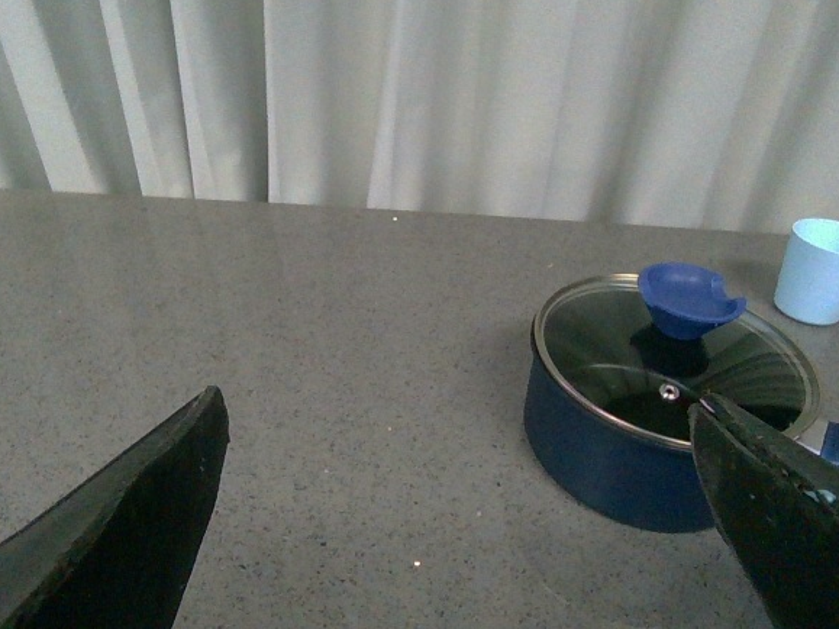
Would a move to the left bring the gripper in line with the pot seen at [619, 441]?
no
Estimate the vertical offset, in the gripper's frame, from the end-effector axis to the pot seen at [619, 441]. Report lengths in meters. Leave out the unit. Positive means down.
0.162
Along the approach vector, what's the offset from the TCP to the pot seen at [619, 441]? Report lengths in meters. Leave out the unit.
0.156
